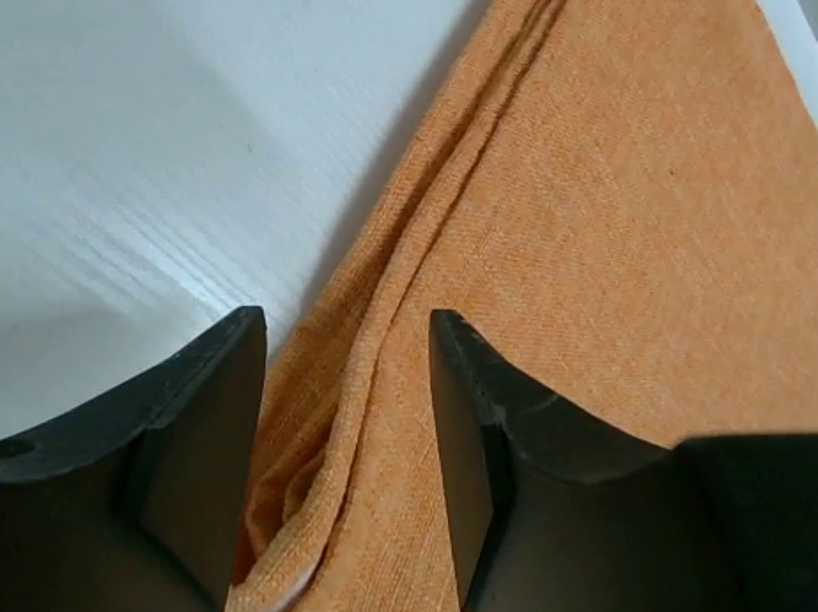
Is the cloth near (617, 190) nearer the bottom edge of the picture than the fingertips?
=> no
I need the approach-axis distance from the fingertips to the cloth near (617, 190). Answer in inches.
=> 5.0 inches
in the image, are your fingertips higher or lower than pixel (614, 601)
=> higher
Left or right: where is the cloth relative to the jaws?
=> right
